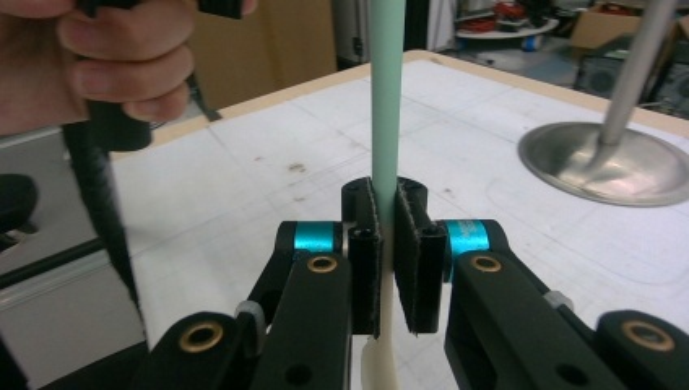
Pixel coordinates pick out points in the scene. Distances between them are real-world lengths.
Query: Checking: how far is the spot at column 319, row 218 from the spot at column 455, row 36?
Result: 260.8 cm
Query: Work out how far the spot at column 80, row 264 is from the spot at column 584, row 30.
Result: 285.4 cm
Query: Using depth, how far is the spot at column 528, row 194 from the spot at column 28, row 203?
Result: 44.5 cm
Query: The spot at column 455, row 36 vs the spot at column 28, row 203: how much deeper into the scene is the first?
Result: 218.9 cm
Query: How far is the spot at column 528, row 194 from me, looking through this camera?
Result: 30.8 cm
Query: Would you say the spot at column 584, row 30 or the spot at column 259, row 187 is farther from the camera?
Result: the spot at column 584, row 30
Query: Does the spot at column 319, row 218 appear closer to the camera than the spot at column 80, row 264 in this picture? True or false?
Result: true
